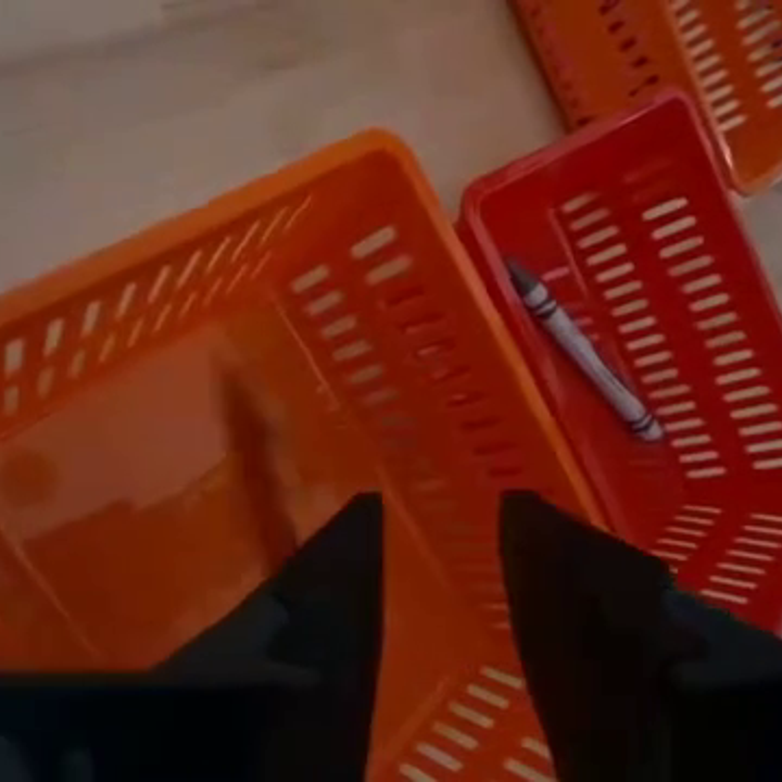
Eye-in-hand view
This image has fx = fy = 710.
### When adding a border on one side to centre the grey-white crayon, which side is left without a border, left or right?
Left

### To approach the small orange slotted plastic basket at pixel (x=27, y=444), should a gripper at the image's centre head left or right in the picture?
Left

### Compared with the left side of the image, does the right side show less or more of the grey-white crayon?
More

